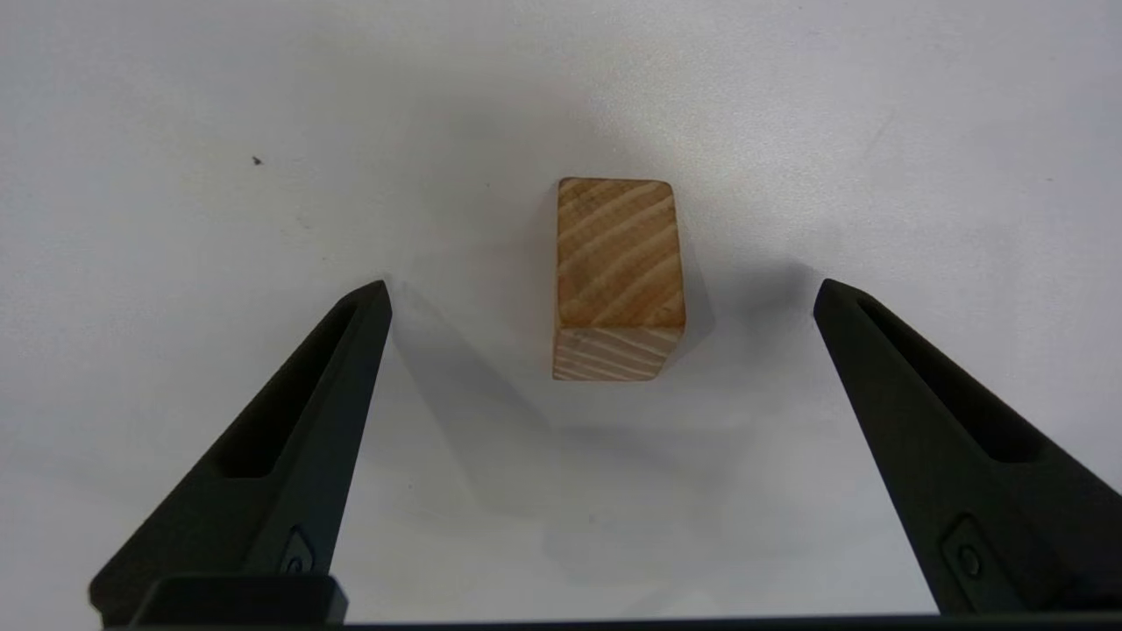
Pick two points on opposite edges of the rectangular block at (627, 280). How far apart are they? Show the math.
Real span ≈ 2.5 cm
Edges: (556, 278), (682, 282)
Apparent span = √((682 - 556)² + (282 - 278)²) = 126 px
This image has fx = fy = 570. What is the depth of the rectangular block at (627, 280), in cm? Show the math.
Distance from the camera = focal length · real span / apparent span = 570 · 2.5 / 126 = 11.3 cm
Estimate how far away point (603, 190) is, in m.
0.12
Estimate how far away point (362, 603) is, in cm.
16.6
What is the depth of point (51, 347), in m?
0.13
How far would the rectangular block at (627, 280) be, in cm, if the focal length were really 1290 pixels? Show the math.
Distance from the camera = focal length · real span / apparent span = 1290 · 2.5 / 126 = 25.6 cm
